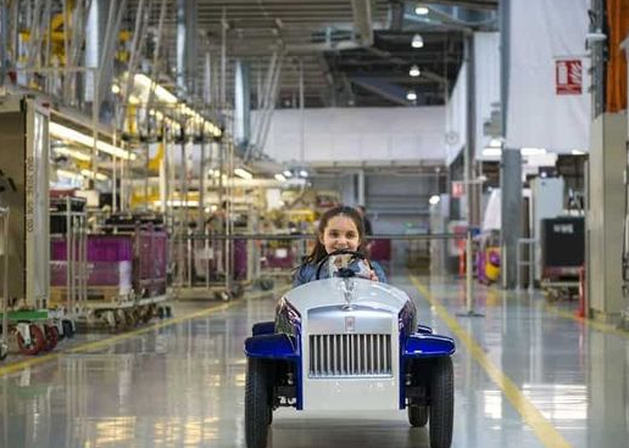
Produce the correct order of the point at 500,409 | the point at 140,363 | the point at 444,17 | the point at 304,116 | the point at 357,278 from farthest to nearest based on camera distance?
1. the point at 304,116
2. the point at 444,17
3. the point at 140,363
4. the point at 500,409
5. the point at 357,278

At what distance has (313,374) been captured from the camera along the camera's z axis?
6.16 meters

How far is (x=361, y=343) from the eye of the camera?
20.2 ft

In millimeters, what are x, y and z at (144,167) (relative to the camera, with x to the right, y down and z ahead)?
(-3149, -1050, 24462)

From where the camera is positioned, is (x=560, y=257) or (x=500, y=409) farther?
(x=560, y=257)

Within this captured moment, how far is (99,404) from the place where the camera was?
8.44 m

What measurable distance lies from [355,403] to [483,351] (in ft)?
23.2

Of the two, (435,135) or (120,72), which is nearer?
(120,72)

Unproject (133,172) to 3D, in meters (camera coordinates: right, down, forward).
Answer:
(-3.42, -0.98, 24.97)

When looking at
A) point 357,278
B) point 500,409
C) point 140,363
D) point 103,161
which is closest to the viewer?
point 357,278

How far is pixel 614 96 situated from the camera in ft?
60.6

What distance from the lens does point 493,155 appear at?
34720 millimetres

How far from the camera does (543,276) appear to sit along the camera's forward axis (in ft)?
85.5

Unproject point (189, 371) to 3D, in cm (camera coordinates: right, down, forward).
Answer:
(-102, 120, 1074)

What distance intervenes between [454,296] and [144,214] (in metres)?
10.7

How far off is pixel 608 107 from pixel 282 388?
516 inches

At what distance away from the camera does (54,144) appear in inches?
812

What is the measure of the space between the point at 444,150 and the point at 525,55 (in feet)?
90.3

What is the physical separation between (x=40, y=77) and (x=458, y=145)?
24.9m

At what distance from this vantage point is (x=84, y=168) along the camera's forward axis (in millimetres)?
23182

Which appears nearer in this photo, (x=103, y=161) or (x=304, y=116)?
(x=103, y=161)

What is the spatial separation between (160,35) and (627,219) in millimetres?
9879

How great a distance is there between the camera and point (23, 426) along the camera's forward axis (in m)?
7.37
